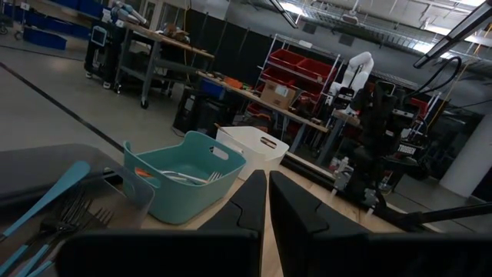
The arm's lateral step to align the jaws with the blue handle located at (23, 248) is 8.9 inches left.
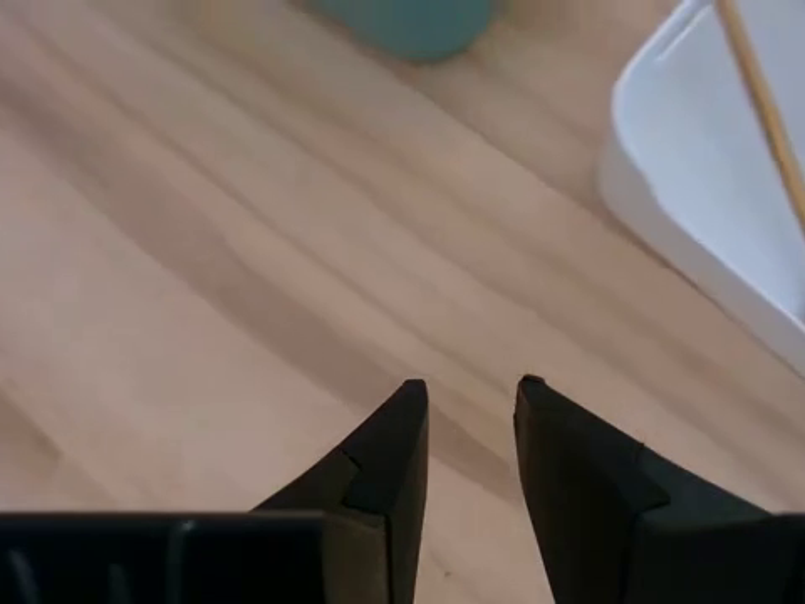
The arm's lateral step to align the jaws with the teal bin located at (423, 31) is 0.5 inches left.
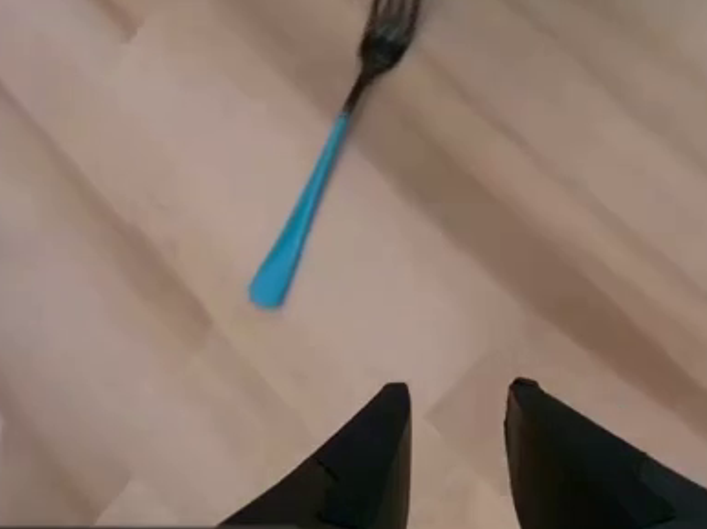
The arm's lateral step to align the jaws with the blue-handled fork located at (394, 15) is 0.7 inches left.
